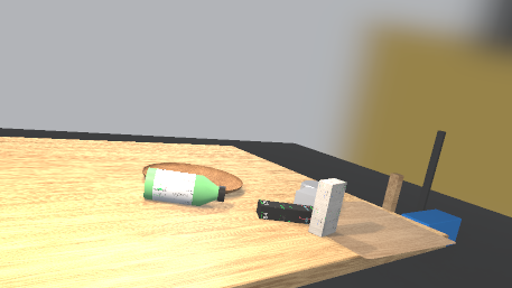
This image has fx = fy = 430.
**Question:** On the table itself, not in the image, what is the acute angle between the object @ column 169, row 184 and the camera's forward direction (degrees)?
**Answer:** 84 degrees.

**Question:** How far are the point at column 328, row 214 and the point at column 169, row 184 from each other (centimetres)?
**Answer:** 28.9 centimetres.

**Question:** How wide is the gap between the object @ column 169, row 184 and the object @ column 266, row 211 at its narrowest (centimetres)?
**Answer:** 6.6 centimetres.

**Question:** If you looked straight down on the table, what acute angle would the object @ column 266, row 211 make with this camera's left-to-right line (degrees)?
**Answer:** 9 degrees.

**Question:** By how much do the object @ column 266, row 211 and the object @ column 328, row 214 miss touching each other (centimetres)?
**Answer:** 0.8 centimetres.

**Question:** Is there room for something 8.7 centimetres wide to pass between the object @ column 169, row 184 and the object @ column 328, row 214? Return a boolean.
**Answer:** True

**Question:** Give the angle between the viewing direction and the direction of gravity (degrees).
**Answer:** 81 degrees.

